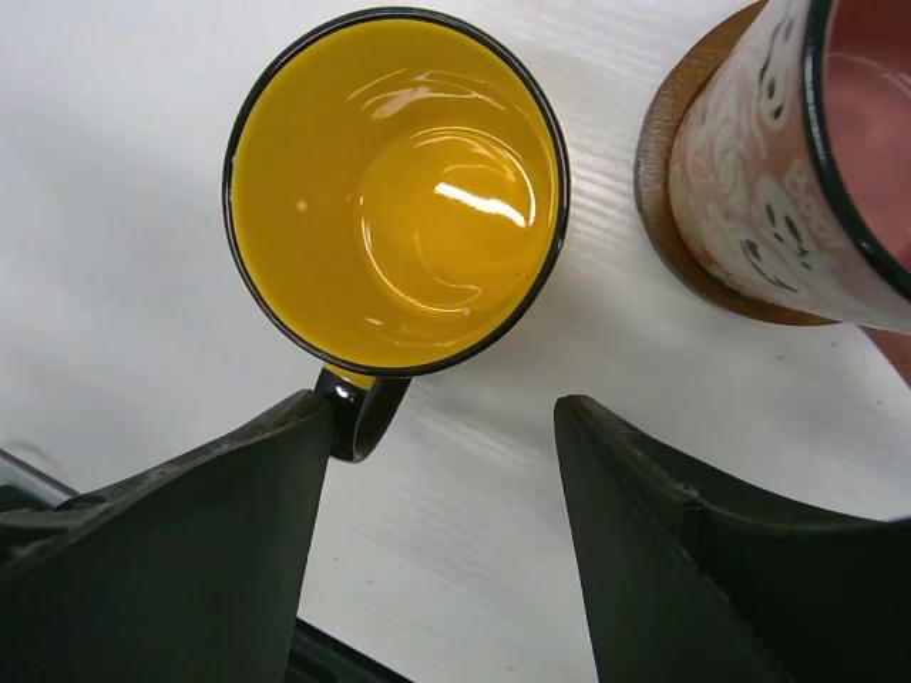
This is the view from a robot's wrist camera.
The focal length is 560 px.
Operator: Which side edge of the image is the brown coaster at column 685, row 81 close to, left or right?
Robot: right
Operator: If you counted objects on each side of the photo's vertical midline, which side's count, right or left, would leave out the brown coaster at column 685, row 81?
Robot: left
